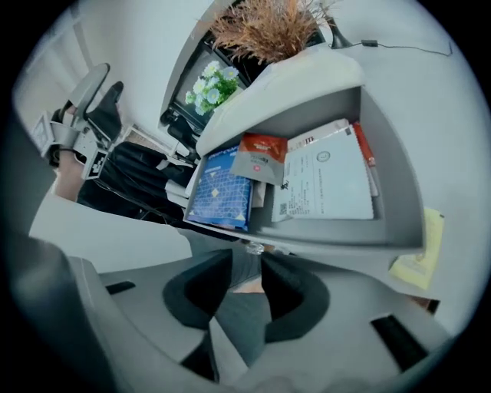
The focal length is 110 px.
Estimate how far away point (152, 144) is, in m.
2.87
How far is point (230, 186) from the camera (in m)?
0.14
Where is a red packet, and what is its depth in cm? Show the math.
Position in the image: (261, 157)
Endpoints: (236, 154), (284, 162)
Size in the image = √((284 - 236)² + (162 - 154)²) = 49 px
Real size ≈ 5.6 cm
Distance = focal length · real size / size in the image = 110 · 5.6 / 49 = 12.6 cm
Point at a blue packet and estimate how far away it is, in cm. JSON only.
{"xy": [222, 187], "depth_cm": 14.6}
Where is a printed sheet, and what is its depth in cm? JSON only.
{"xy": [325, 180], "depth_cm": 8.6}
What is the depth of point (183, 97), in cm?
150.8
